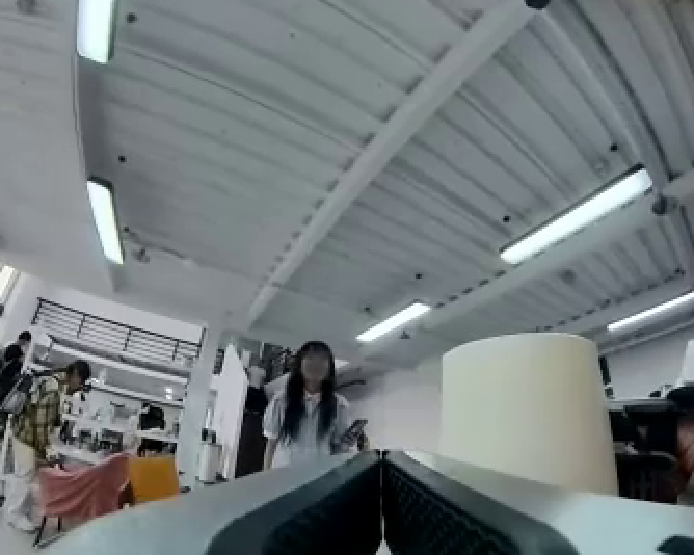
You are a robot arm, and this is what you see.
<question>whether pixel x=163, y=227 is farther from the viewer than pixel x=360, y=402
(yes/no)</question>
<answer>no</answer>
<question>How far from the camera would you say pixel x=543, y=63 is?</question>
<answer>143 cm</answer>
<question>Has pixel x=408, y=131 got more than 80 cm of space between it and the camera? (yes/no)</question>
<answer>yes</answer>
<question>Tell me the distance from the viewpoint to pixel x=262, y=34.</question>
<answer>150 cm</answer>
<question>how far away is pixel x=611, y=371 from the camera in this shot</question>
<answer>458 cm</answer>
